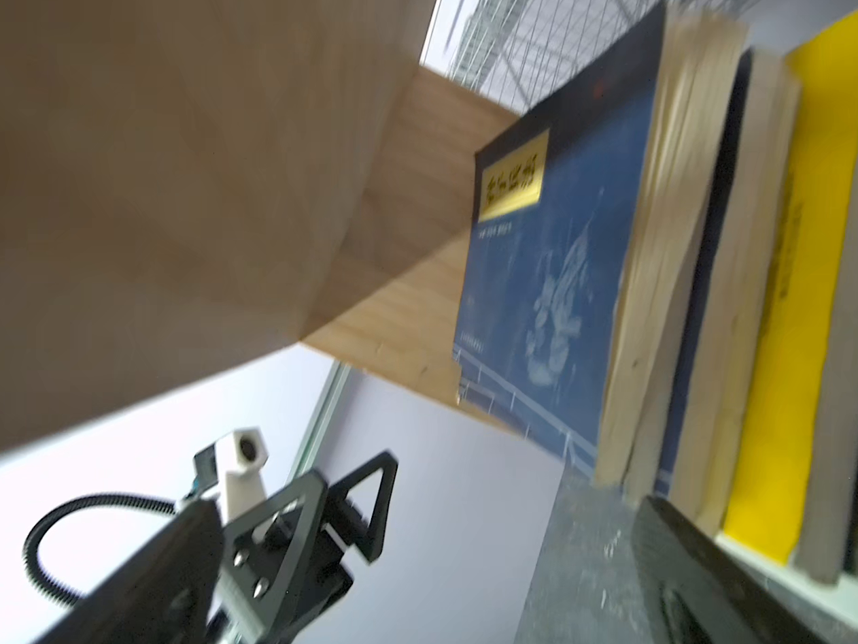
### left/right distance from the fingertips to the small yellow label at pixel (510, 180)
Right: 52 mm

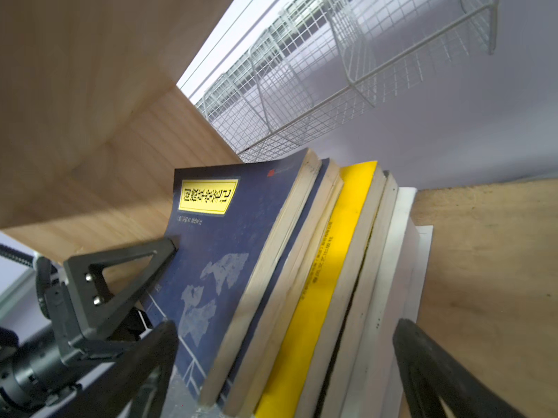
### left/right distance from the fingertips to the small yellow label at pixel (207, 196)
Left: 69 mm

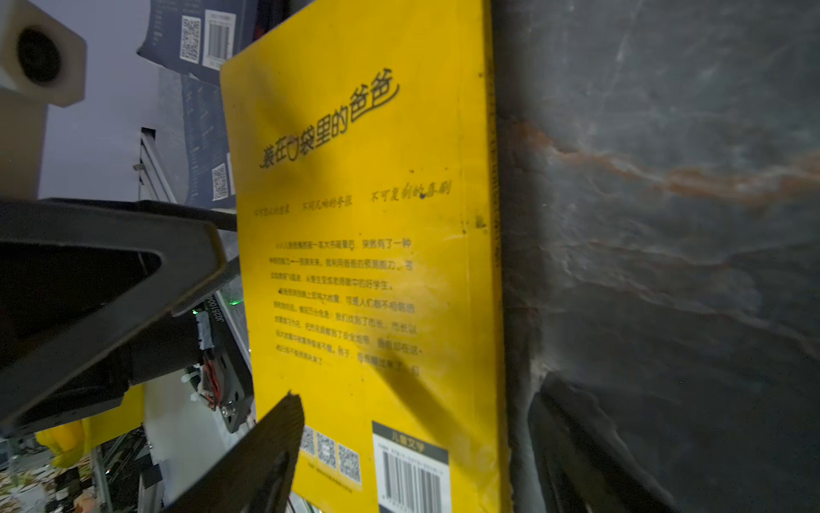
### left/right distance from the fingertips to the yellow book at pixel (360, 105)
Left: 18 mm

